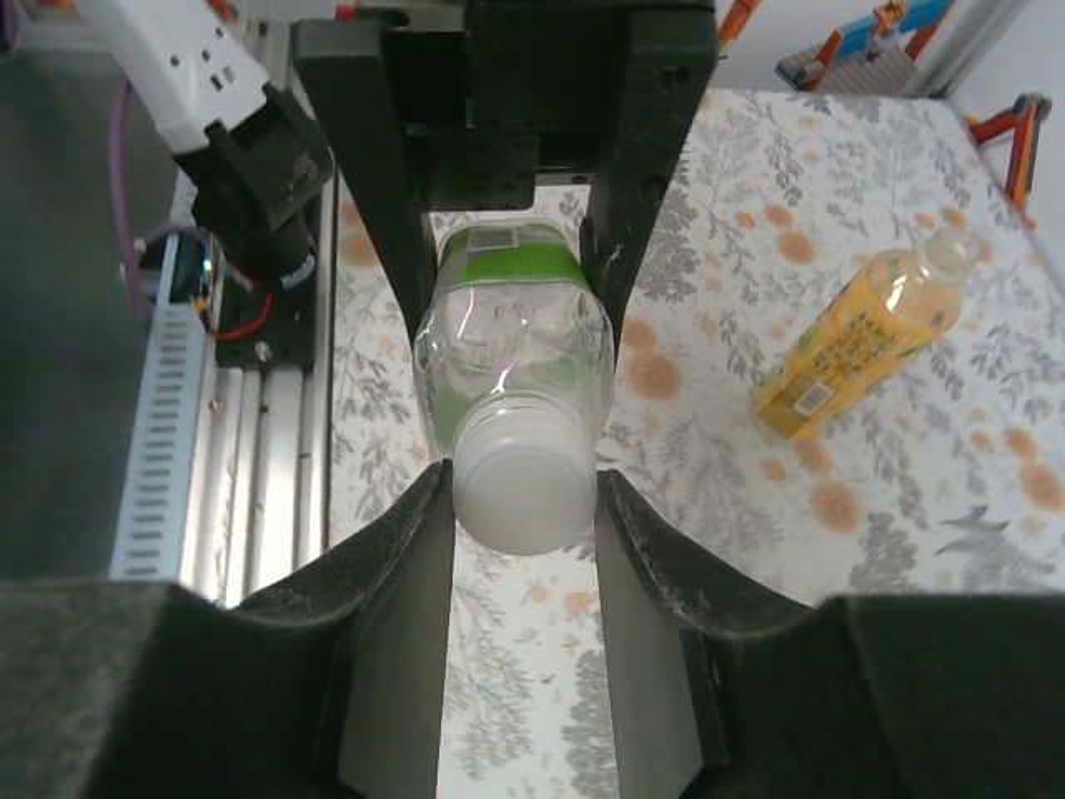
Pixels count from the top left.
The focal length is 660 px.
Looking at the floral table cover and the white cap at <523, 490>, what sits nearer the lens is the white cap.
The white cap at <523, 490> measures 30 millimetres across.
The white cap at <523, 490> and the floral table cover at <929, 491> are 505 millimetres apart.
